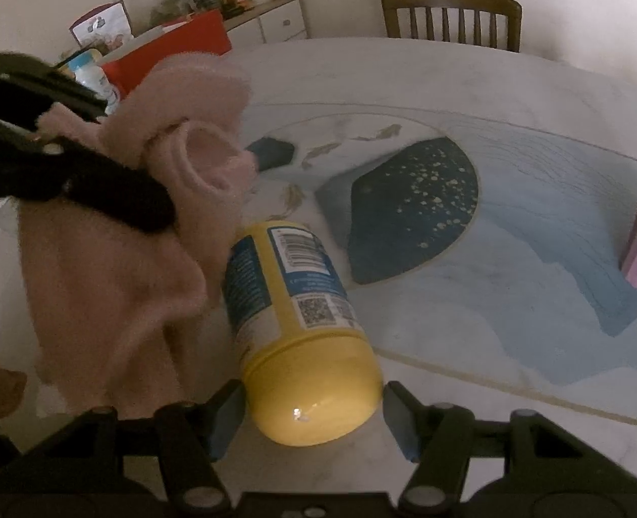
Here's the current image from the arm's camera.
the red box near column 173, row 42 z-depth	621 mm
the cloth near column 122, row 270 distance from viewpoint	101 mm
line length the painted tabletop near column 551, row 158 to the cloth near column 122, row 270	360 mm
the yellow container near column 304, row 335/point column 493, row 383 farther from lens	point column 493, row 383
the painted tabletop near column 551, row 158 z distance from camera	302 mm
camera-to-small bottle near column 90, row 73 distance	462 mm
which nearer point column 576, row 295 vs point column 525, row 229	point column 576, row 295
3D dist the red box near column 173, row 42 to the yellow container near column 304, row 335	731 mm
